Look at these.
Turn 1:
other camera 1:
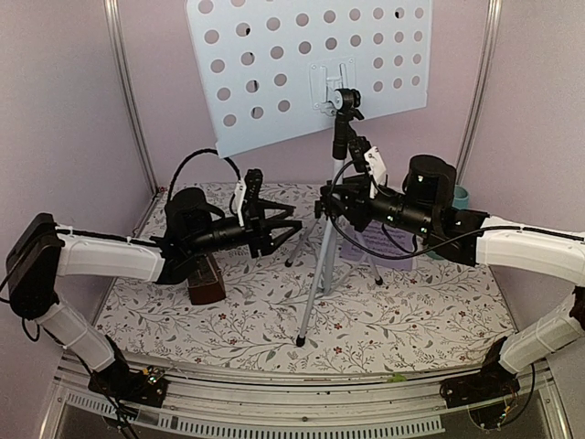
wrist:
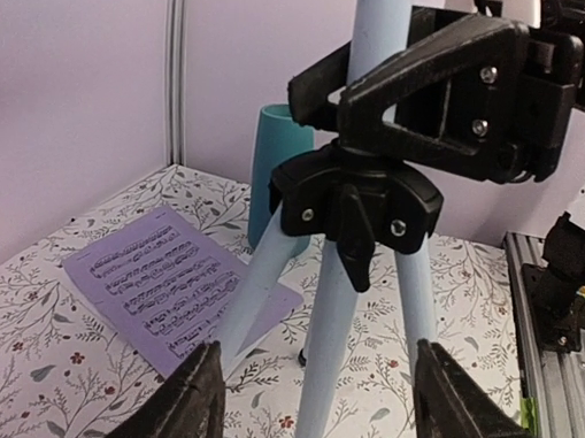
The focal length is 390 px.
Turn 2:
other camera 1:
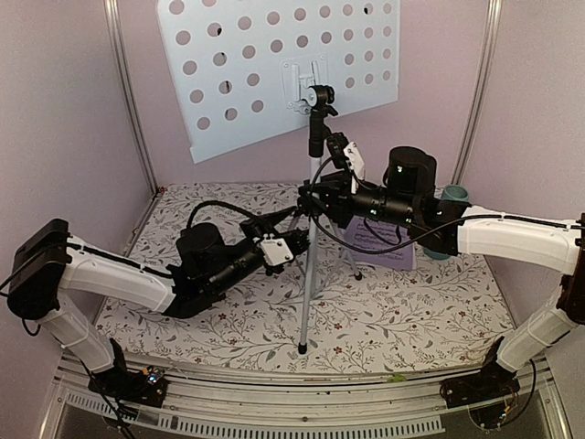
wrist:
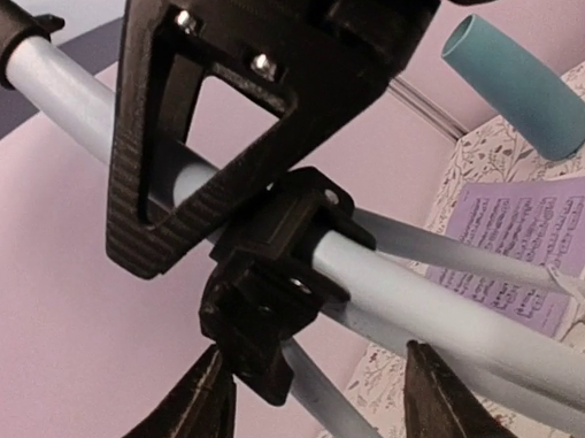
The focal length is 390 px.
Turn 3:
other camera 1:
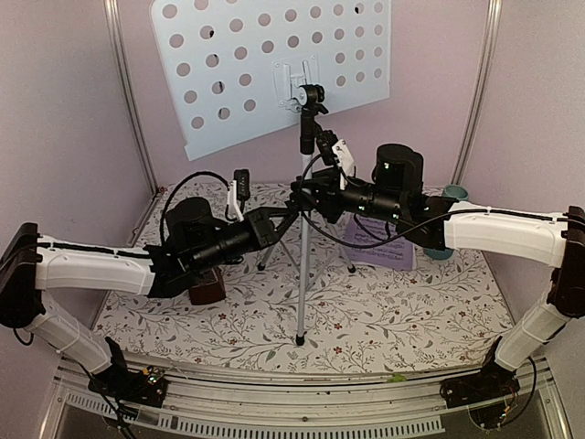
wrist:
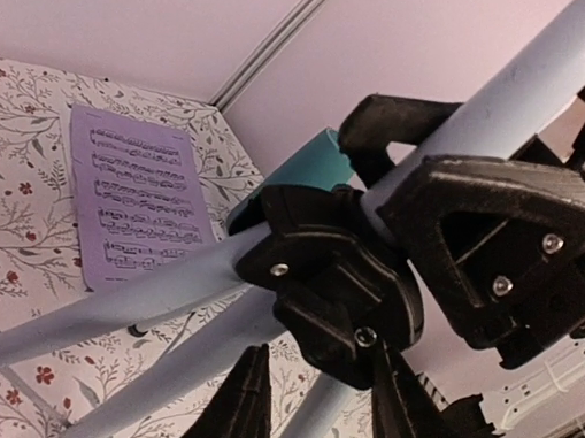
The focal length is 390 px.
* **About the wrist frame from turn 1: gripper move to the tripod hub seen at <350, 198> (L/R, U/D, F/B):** Right by 1.0 cm, up by 2.4 cm and forward by 4.4 cm.
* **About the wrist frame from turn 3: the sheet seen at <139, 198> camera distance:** 47.1 cm.
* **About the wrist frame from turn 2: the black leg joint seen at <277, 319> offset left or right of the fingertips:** Left by 1.0 cm.
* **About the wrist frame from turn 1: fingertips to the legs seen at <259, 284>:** 5.1 cm.
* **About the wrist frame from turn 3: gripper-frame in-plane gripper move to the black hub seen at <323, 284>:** Right by 0.1 cm and up by 2.1 cm.
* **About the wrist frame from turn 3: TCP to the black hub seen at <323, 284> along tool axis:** 0.8 cm.
